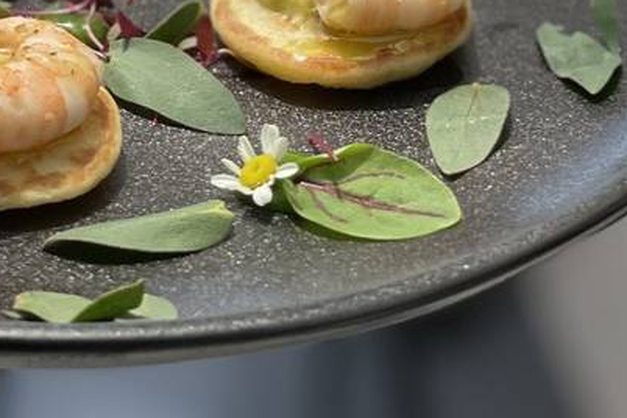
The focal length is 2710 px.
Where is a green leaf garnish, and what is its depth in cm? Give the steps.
Pixel: (150, 233)
Endpoints: (44, 245), (231, 220)
Size in the image = √((231 − 44)² + (245 − 220)²) = 189 px
True size ≈ 3.3 cm
Distance from the camera = focal length × true size / size in the image = 2710 × 3.3 / 189 = 47.3 cm
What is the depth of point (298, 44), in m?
0.519
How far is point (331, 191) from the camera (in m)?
0.483
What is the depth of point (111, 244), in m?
0.468
